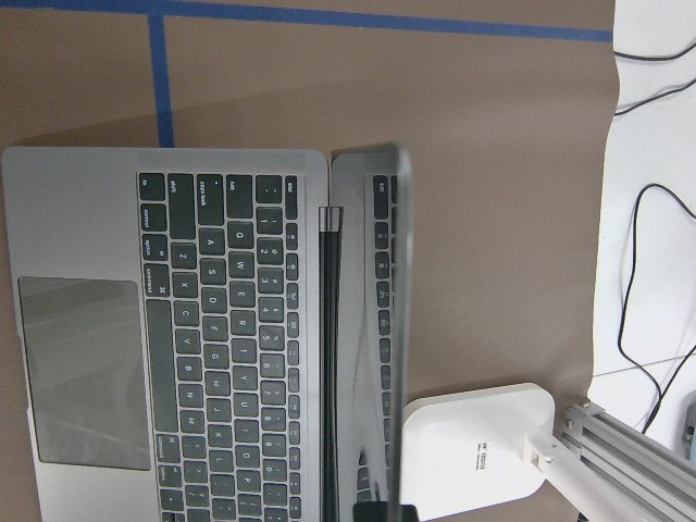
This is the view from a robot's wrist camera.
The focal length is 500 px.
Distance from camera: which is greater, the point at (513, 238) or the point at (360, 507)? Answer in a sentence. Of the two, the point at (513, 238) and the point at (360, 507), the farther is the point at (513, 238).
